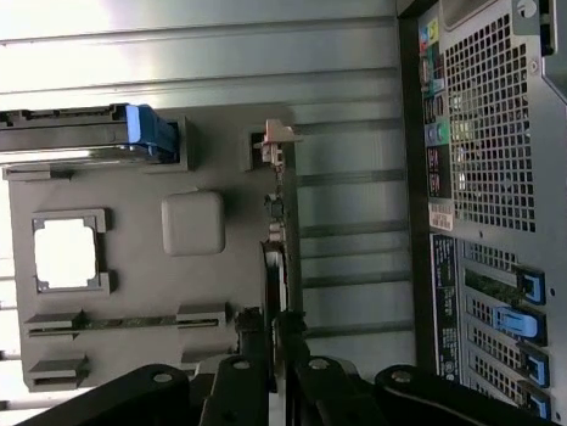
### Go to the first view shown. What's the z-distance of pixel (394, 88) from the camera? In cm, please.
36.9 centimetres.

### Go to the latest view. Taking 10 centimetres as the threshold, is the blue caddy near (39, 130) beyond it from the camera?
Yes.

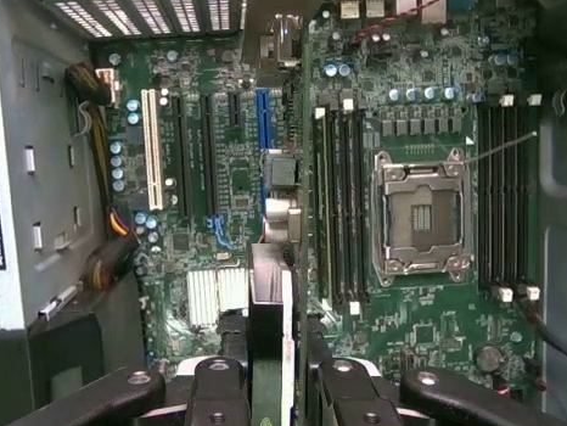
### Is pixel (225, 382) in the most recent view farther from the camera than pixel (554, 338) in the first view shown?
No.

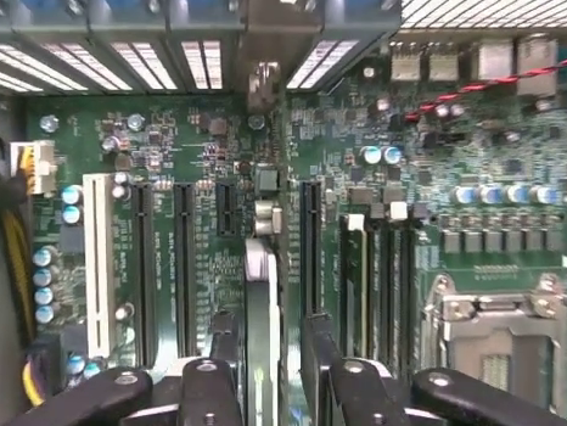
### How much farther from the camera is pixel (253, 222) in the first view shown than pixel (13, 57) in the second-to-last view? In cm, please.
15.5 centimetres.

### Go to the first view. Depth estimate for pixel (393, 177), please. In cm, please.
37.4 centimetres.

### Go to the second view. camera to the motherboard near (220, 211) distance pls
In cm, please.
35.4 centimetres.

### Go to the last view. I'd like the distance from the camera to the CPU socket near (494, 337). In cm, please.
25.1 centimetres.

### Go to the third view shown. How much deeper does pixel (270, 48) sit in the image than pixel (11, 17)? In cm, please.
2.7 centimetres.

